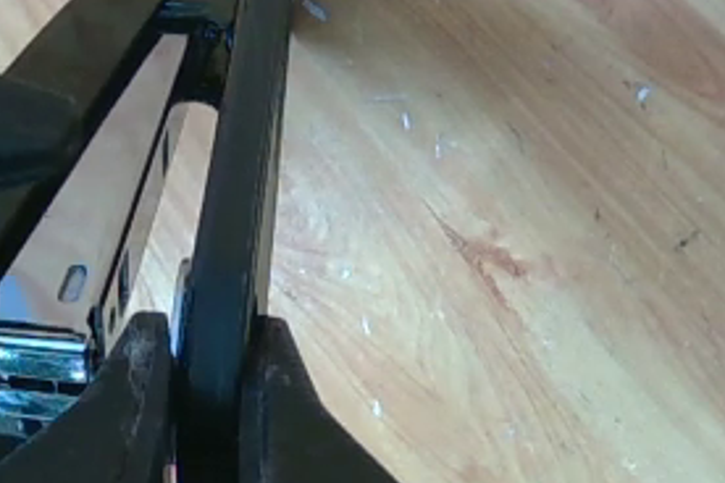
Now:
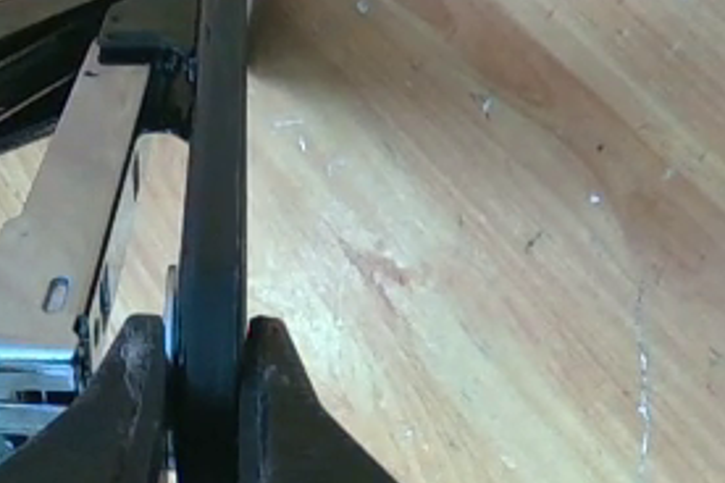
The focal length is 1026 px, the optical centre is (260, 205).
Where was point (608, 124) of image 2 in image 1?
out of view
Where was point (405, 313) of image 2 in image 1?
[518, 307]
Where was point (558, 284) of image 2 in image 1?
[713, 289]
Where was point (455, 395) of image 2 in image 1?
[572, 395]
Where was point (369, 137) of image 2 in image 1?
[491, 119]
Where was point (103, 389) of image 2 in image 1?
on the gripper
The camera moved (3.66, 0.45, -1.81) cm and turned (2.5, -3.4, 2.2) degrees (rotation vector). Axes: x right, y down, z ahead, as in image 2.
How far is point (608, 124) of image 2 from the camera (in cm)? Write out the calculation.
Same point in image 1: out of view, so can't triangulate
Depth by eye: about 18.2 cm
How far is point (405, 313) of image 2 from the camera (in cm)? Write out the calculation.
Same point in image 1: (518, 307)
Lens distortion: small
Without the rotation = (518, 307) rotated by (-2.5, 3.4, -2.2) degrees = (590, 343)
Shift in x = 590 - 405 = 185 px
Pixels from centre = 590 - 260 = 330 px
Depth = (focal length * move right - pixels from centre * move ahead) / shift = (1026 * 3.66 - 330 * (-1.81)) / 185 = (3755.16 - (-597.3)) / 185 = 4352.46 / 185 = 23.5 cm
